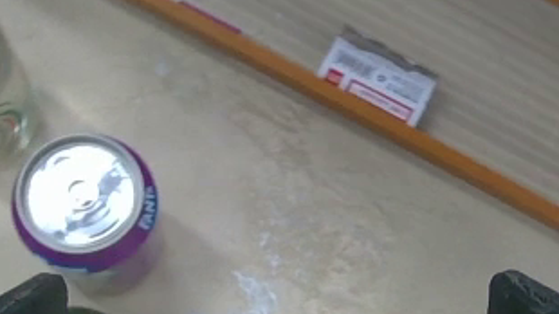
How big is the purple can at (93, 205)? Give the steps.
True span ≈ 6.3 cm
Edges: (11, 205), (157, 205)
Span in the image = 157 - 11 = 146 px
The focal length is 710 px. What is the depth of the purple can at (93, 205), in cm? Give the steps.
Distance = focal length × true span / span in the image = 710 × 6.3 / 146 = 30.6 cm
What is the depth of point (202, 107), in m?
0.446
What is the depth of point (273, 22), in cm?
46.2
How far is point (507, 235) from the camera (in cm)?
45.2
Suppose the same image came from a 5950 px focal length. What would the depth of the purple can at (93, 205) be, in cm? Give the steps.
Distance = focal length × true span / span in the image = 5950 × 6.3 / 146 = 256.7 cm
